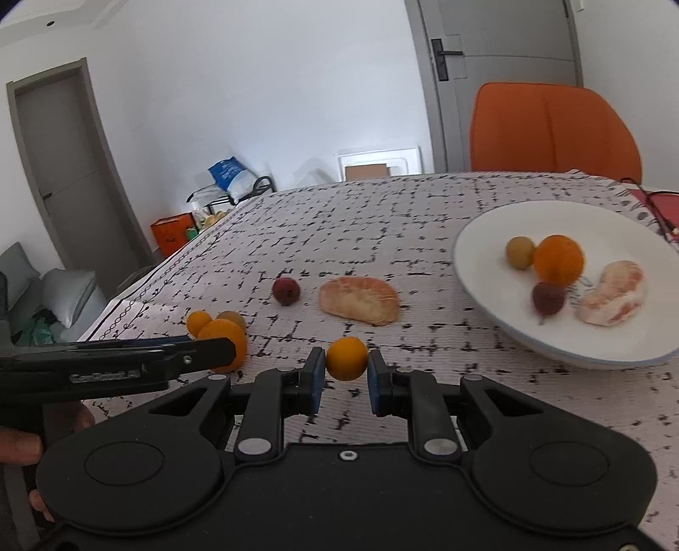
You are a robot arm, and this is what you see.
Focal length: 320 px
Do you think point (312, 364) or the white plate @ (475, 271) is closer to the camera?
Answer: point (312, 364)
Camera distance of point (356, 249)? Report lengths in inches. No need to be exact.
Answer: roughly 13 inches
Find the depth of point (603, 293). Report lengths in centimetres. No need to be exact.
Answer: roughly 17 centimetres
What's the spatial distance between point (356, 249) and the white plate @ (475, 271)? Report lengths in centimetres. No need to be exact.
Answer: roughly 14 centimetres
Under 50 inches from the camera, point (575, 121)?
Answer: yes
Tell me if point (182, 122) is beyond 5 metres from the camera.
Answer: no
